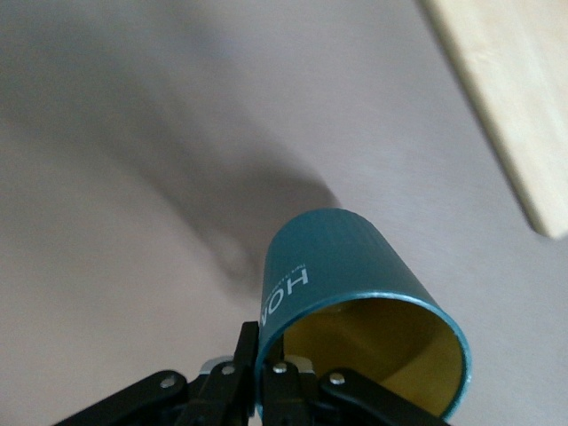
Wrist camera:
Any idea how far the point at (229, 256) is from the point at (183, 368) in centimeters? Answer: 11.0
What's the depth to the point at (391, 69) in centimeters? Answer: 23.2
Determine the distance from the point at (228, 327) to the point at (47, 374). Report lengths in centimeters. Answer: 16.4
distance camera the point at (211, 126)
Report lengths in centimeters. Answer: 24.0
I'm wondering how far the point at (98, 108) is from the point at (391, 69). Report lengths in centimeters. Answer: 20.3
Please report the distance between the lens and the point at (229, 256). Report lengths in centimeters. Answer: 26.5
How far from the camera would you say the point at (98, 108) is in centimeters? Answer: 23.5
